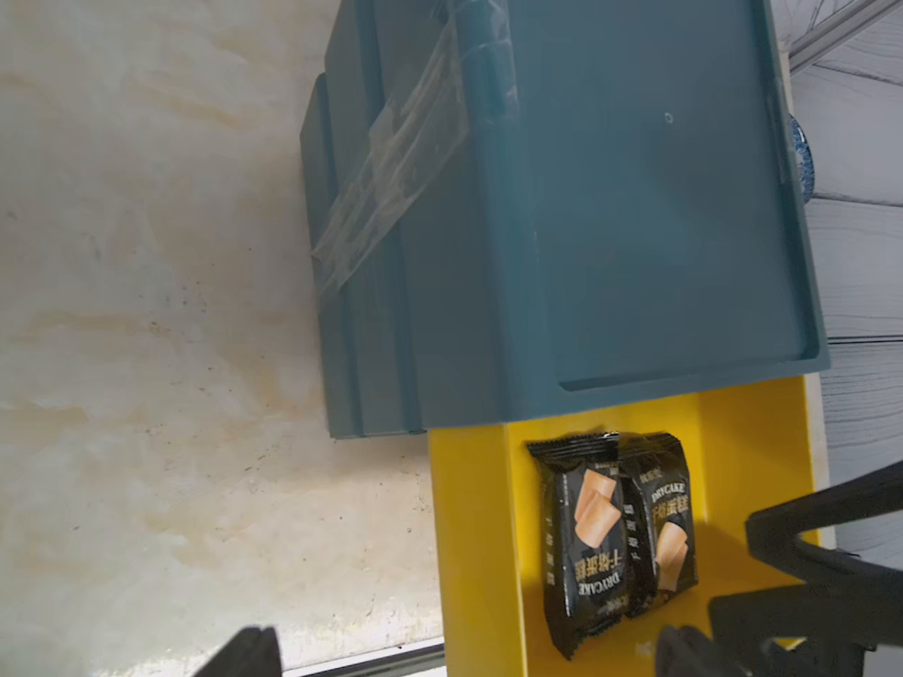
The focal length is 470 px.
- How far ahead of the fingertips, in the direction they point, is the black packet near (586, 568)? Tell me briefly.
- 8.4 cm in the pointing direction.
- L/R offset to the black packet near (586, 568) from the tips? Tell me briefly.
- Close to 6.1 cm to the right.
